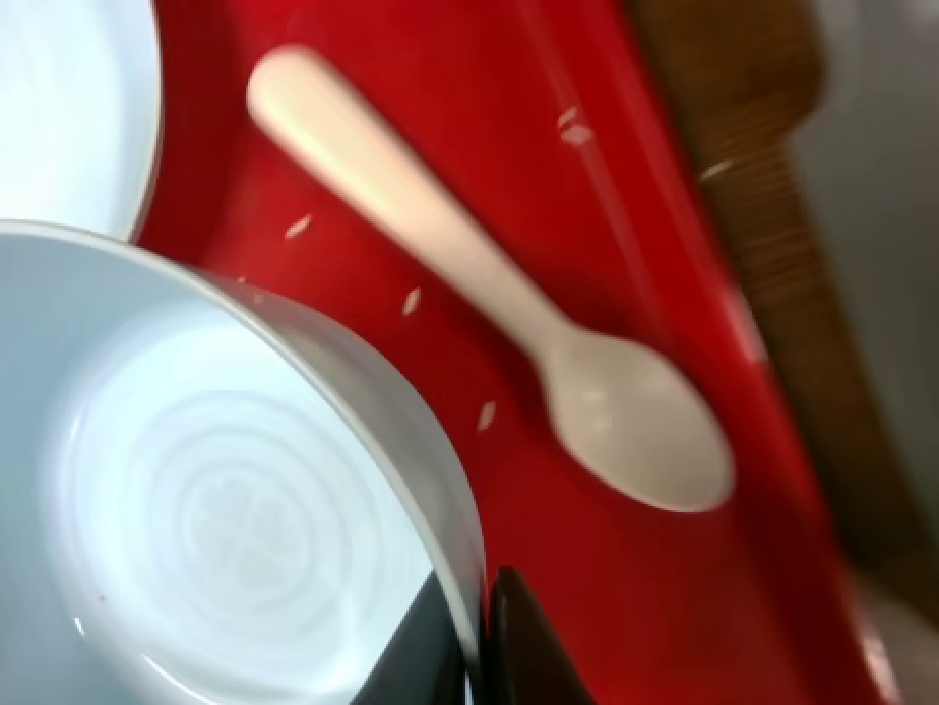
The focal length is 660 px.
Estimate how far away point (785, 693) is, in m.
0.179
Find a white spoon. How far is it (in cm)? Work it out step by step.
Position in the image: (637, 427)
Opposite edges: (268, 55), (716, 504)
Size in pixels = √((716 - 268)² + (504 - 55)²) = 634 px
Real size ≈ 16.5 cm
Depth = focal length × real size / size in pixels = 660 × 16.5 / 634 = 17.2 cm
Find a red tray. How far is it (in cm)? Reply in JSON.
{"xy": [696, 602], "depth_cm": 17.9}
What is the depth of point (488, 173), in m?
0.177
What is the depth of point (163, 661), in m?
0.155
